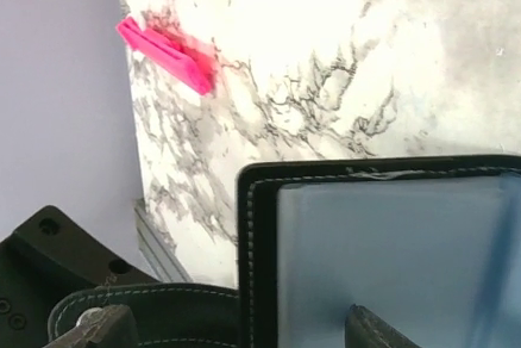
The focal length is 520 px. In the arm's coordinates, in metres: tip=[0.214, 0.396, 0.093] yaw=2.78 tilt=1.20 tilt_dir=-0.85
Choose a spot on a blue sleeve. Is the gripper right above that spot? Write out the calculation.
Blue sleeve: pixel (415, 308)
Spot straight below the gripper: (241, 315)
Error right in the picture ≈ 0.020 m
Error up in the picture ≈ 0.002 m
Picture right, in the arm's axes = (cos(yaw), sin(yaw)) = (cos(2.78), sin(2.78)) = (-0.935, 0.354)
Picture up, in the arm's axes = (-sin(yaw), cos(yaw)) = (-0.354, -0.935)
Move = error right * picture right + error up * picture up = 0.020 * (-0.935, 0.354) + 0.002 * (-0.354, -0.935) = (-0.019, 0.005) m
New position = tip + move = (0.214, 0.396) + (-0.019, 0.005) = (0.195, 0.401) m
Distance to move = sqrt((-0.019)^2 + 0.005^2) = 0.01965 m
Lined up (within 0.02 m)? 0.01965 < 0.02, so yes
